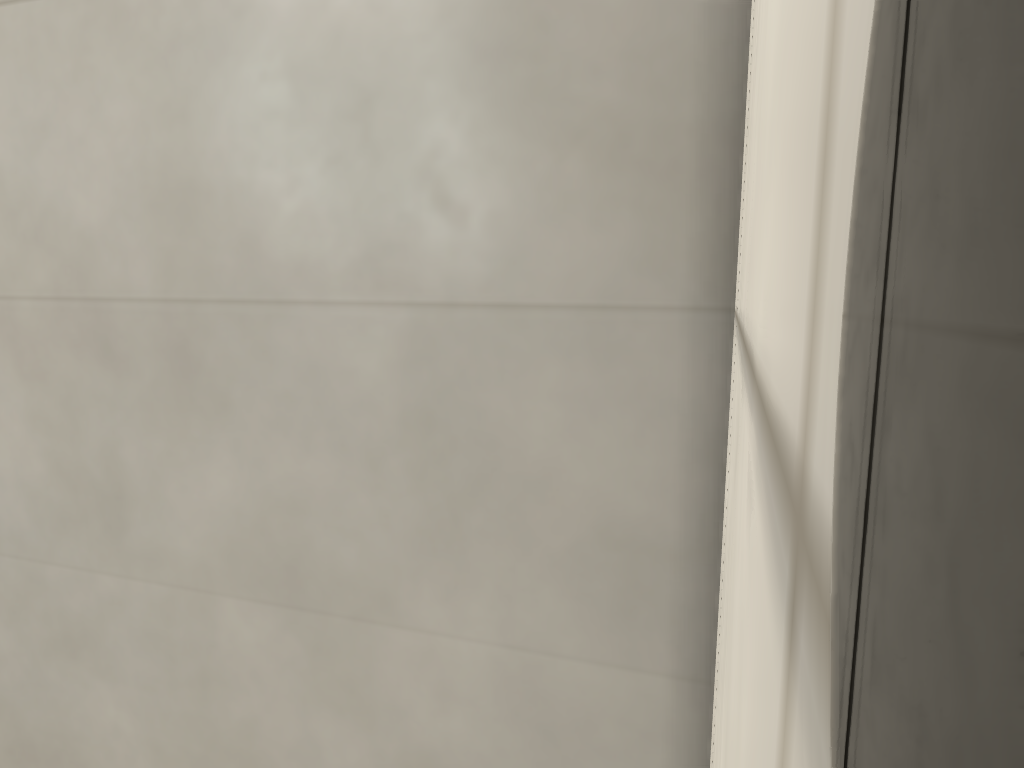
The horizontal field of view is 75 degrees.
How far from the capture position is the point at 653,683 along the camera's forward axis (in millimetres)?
552

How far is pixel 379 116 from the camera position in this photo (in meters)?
0.568

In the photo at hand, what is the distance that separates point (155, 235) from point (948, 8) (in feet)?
2.170

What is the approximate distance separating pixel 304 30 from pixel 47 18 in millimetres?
303

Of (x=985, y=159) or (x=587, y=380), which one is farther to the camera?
(x=587, y=380)

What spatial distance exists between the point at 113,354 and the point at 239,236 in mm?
202

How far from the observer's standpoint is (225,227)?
630 mm

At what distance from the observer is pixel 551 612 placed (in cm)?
57.3

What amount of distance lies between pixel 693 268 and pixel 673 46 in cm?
16.2

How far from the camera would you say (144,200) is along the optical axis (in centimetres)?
65.6

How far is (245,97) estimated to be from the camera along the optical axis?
0.606 metres

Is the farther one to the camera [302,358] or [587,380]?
[302,358]

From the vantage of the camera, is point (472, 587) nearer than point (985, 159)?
No

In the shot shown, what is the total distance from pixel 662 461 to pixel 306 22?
482 mm

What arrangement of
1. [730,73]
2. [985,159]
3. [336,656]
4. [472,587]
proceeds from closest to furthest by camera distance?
[985,159] → [730,73] → [472,587] → [336,656]

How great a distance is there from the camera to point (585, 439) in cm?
54.5

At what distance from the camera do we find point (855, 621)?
1.022 feet

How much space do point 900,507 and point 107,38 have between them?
2.526 feet

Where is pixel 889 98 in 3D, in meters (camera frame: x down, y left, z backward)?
(-0.128, -0.170, -0.299)

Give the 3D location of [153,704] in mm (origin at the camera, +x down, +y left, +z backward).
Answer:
(354, 396, -734)

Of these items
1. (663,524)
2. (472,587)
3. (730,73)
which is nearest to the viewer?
(730,73)

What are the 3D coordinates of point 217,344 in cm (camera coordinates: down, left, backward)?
(-3.9, 28.7, -64.9)

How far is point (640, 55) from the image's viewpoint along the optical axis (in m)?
0.497
